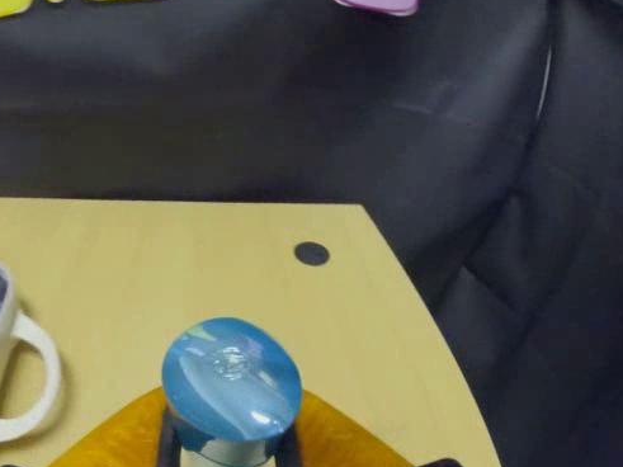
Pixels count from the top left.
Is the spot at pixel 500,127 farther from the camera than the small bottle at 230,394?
yes
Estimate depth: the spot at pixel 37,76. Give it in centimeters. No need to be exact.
approximately 51cm
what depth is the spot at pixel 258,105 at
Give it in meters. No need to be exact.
approximately 0.65m
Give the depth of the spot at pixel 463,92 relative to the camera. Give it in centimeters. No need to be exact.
approximately 72cm
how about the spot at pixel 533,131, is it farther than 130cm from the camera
no
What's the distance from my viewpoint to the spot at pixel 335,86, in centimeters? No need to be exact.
approximately 66cm
